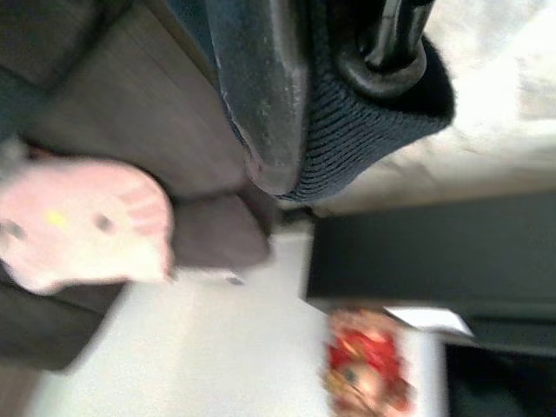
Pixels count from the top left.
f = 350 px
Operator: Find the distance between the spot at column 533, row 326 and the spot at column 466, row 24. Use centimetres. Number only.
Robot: 80.4
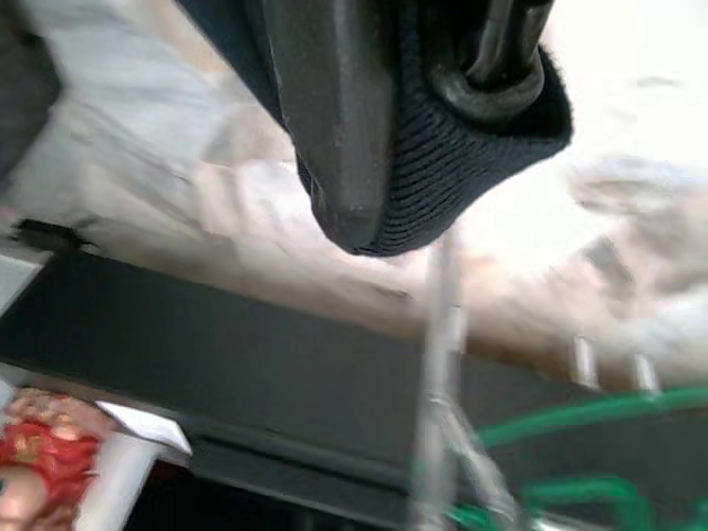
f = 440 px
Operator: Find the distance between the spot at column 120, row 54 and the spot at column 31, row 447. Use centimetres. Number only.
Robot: 89.4
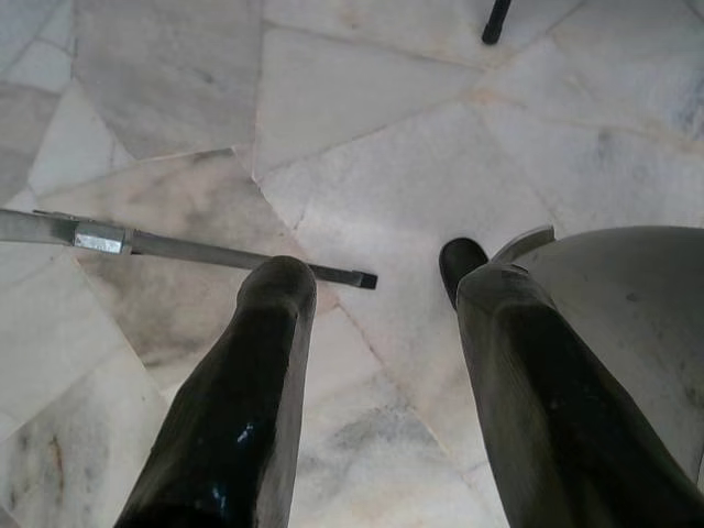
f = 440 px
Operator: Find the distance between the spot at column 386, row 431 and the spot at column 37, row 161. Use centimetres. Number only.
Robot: 66.7
